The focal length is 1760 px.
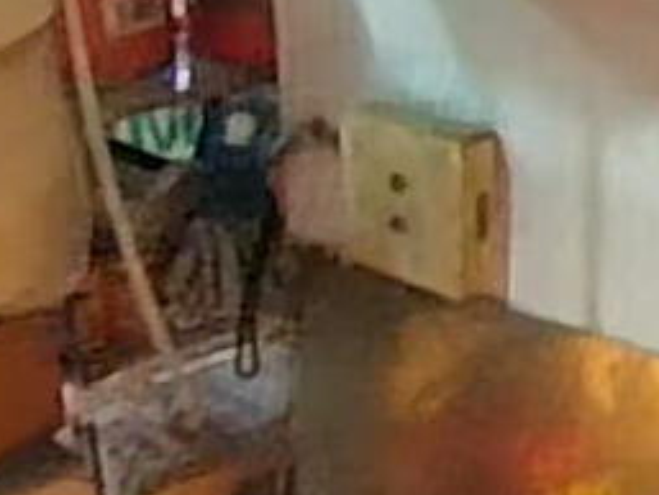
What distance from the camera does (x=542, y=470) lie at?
1132 millimetres

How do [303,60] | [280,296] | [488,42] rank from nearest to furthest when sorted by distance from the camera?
[488,42]
[303,60]
[280,296]

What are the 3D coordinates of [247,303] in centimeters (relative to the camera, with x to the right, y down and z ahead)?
(-4.8, 3.3, 102.5)

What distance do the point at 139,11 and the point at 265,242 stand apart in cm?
15.9

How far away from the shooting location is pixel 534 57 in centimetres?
80.5

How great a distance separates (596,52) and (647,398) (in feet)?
1.397

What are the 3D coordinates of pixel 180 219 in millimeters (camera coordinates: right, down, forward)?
(-88, -16, 1044)

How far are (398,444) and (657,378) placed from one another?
18.0cm

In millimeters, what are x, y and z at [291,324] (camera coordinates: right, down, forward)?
(-23, 46, 1043)

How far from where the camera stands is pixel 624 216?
2.656ft

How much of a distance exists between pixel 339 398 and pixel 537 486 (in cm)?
14.4

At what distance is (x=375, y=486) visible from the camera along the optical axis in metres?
1.123

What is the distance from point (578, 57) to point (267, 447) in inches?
16.02

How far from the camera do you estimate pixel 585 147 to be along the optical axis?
810mm

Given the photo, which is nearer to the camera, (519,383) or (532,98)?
(532,98)

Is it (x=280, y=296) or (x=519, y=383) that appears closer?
(x=280, y=296)

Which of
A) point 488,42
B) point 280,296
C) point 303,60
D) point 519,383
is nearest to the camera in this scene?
point 488,42

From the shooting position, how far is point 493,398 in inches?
45.51

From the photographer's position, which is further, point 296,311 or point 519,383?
point 519,383

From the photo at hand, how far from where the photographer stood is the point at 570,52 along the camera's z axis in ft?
2.589

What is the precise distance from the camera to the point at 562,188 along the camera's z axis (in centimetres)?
82.7

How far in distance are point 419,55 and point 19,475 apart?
0.295 metres

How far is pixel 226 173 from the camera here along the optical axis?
1.119 m
